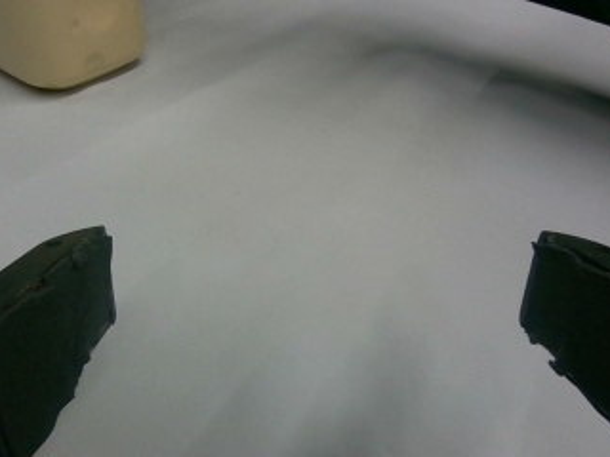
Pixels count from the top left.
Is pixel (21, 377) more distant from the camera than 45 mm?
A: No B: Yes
B
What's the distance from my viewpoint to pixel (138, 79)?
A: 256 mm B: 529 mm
A
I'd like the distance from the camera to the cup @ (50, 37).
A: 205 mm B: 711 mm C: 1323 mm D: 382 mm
A
